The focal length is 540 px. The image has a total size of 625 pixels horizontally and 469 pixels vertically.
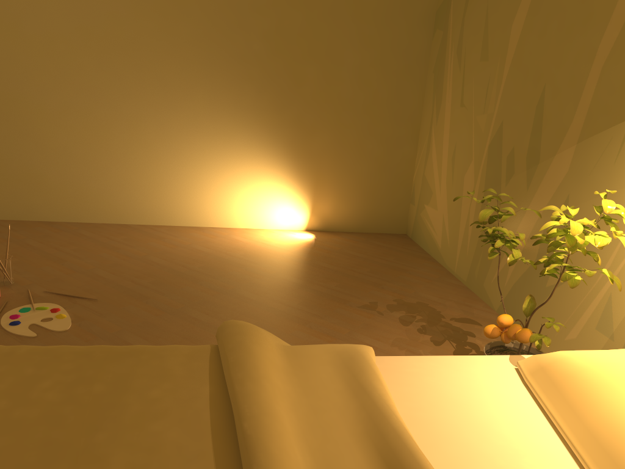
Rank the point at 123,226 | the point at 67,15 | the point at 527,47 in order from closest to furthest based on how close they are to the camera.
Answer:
1. the point at 527,47
2. the point at 67,15
3. the point at 123,226

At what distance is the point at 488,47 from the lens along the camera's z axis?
3.37m

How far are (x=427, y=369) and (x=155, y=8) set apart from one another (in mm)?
3347

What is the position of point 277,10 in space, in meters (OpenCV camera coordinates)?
(-0.26, -1.66, 4.01)

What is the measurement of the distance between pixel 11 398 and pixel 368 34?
3.65m

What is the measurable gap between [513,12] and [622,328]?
1.89 m

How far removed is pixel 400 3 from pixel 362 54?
18.2 inches

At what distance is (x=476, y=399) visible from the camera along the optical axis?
1527 millimetres

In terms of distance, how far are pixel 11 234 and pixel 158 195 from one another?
1055 mm

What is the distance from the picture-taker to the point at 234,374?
4.47 ft

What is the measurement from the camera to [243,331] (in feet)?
5.23

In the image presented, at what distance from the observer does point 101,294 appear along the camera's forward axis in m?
2.95

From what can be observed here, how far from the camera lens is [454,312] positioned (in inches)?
122

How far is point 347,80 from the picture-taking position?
4.24 meters

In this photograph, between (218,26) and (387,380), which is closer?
(387,380)

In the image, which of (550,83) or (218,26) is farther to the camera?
(218,26)

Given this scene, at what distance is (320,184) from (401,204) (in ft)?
2.40

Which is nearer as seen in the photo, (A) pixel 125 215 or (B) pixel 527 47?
(B) pixel 527 47

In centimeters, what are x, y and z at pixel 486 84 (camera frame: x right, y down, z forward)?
(109, -93, 337)

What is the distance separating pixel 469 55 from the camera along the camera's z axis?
143 inches

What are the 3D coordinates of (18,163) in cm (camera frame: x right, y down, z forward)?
(-218, -53, 402)

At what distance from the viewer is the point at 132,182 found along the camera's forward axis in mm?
4193

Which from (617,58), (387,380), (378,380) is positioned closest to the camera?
(378,380)
